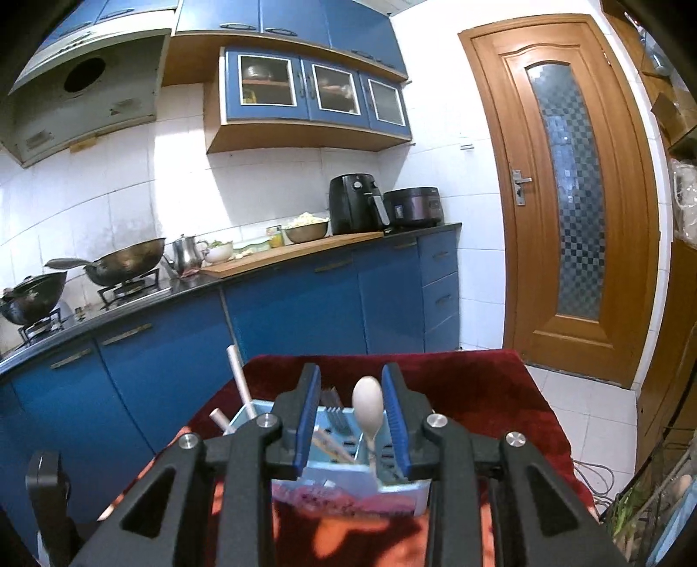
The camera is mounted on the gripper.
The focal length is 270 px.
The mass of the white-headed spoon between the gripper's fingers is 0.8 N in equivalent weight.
Is pixel 358,156 or is pixel 147,223 the farther one from the camera? Reply in plain English.
Checking pixel 358,156 against pixel 147,223, the farther from the camera turns out to be pixel 358,156.
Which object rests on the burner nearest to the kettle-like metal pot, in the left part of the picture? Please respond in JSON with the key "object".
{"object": "frying pan"}
Between pixel 238,113 and the point at 349,476, what's closest to the camera? Reply in plain English.
Weighing pixel 238,113 against the point at 349,476 for camera distance, the nearer is the point at 349,476.
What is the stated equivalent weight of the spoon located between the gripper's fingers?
0.8 N
What depth does the camera see pixel 468,309 at in cm? Roughly is fine. Reply in plain English.
In camera coordinates, pixel 468,309 has a depth of 148cm.
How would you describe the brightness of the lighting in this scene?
Bright
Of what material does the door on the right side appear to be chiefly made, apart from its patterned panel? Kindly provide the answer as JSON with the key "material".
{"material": "wood"}
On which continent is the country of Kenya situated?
Africa
